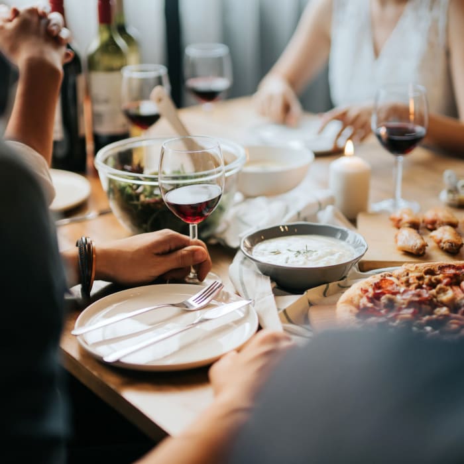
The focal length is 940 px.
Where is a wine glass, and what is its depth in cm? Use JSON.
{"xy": [192, 182], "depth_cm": 132.7}
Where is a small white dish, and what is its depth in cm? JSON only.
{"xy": [174, 346], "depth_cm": 116.0}
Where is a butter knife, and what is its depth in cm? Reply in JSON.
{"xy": [177, 330], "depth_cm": 117.9}
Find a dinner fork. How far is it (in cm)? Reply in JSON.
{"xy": [183, 304], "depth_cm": 124.6}
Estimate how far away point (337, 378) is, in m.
0.916
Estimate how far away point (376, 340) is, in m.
0.919
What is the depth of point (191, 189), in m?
1.320
